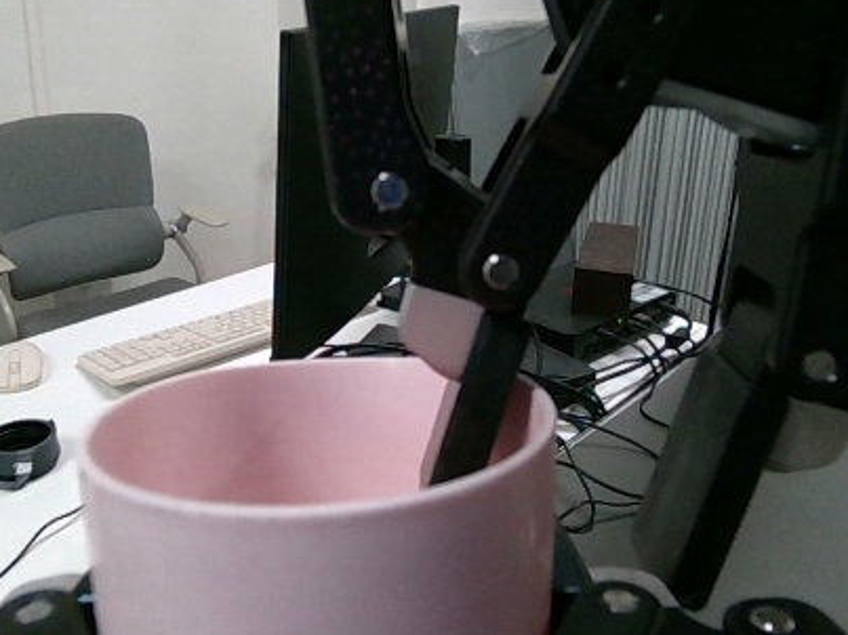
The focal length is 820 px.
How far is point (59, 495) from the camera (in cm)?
82.6
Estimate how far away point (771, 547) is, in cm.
76.5
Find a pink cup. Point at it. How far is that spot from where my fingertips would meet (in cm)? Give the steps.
Where the fingertips would meet: at (353, 556), depth: about 16.4 cm
Pink cup: at (301, 596), depth: about 8.7 cm
Ahead = object depth - fingertip depth = 8.7 - 16.4 = -7.7 cm
Right of the fingertips: about -0.1 cm
Down from the fingertips: about -2.5 cm
Total distance = sqrt(ahead^2 + right^2 + down^2) = sqrt((-7.7)^2 + (-0.1)^2 + (-2.5)^2) = 8.1 cm
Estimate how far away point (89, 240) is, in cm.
205.7
